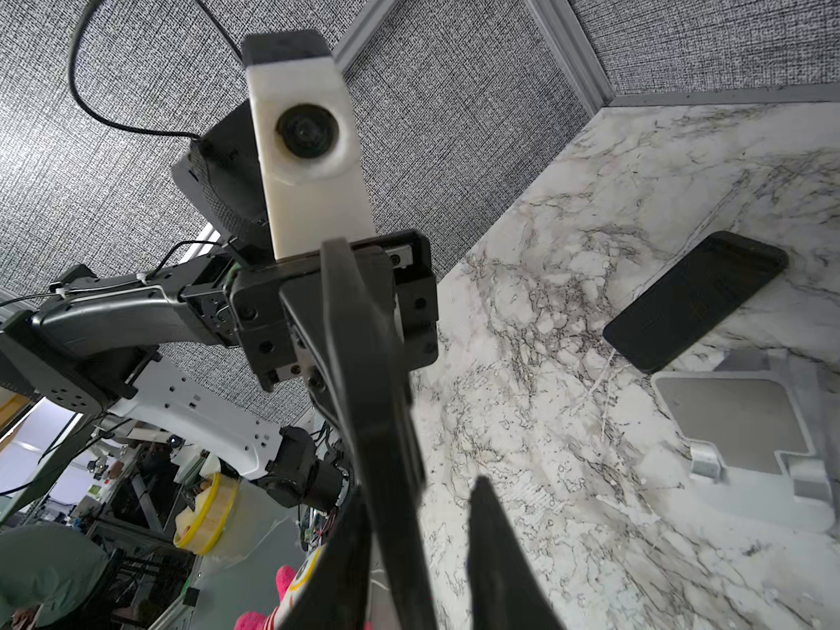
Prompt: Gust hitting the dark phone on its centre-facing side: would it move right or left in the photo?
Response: right

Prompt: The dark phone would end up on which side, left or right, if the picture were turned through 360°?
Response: right

